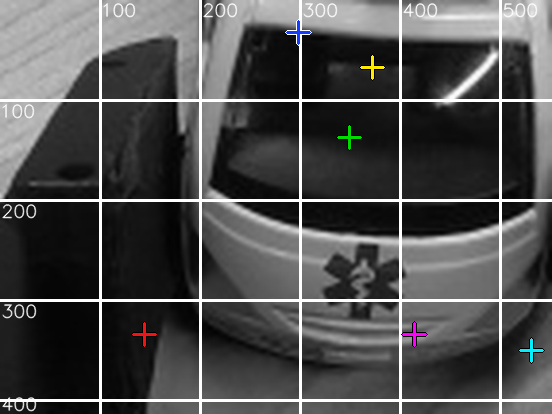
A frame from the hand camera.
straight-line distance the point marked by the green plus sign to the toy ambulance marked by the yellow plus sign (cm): 0.8
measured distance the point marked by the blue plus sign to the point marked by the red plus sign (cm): 3.4
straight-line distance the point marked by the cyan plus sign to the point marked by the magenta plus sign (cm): 2.3
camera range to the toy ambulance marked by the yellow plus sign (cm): 8.6
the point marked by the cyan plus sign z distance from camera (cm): 10.2
